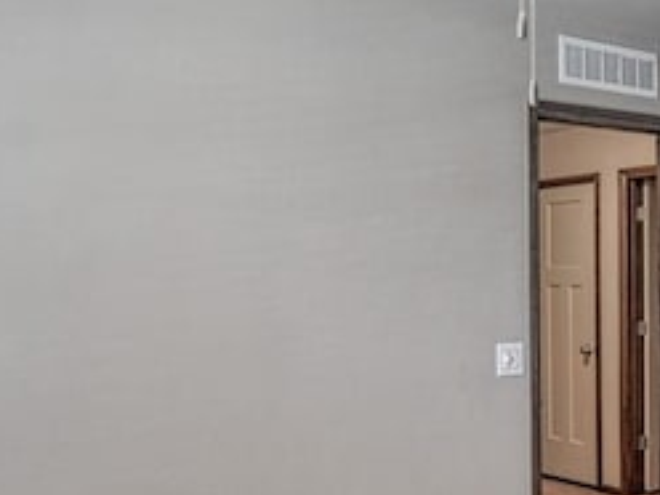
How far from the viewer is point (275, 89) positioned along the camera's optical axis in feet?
10.2

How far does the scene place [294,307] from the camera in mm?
3127

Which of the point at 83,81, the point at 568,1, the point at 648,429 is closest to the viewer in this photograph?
the point at 83,81

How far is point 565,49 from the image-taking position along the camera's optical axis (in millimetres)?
3570

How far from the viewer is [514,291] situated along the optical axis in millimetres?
3503

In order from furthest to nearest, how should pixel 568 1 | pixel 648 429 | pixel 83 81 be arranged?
1. pixel 648 429
2. pixel 568 1
3. pixel 83 81

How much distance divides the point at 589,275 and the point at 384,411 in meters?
2.92

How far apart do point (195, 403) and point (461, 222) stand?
3.57 feet

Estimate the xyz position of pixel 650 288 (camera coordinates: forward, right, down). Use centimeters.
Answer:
(546, 188, 25)

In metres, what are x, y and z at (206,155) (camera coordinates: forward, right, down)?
(3.02, -0.35, -0.27)

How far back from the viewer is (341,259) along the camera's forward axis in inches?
126

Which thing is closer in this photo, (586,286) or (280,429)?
(280,429)

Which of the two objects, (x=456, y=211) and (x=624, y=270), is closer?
(x=456, y=211)

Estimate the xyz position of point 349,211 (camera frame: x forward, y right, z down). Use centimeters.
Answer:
(322, 8, -12)

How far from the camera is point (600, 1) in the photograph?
3.36m

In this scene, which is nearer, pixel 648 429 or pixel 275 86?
pixel 275 86

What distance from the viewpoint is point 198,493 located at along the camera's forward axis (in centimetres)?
298

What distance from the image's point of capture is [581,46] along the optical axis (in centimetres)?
361

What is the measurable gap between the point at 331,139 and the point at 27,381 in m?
1.13

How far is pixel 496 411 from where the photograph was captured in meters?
3.45

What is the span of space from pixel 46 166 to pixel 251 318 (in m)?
0.71

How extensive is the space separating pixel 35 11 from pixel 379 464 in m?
1.70

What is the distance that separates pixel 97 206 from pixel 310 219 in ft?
2.07
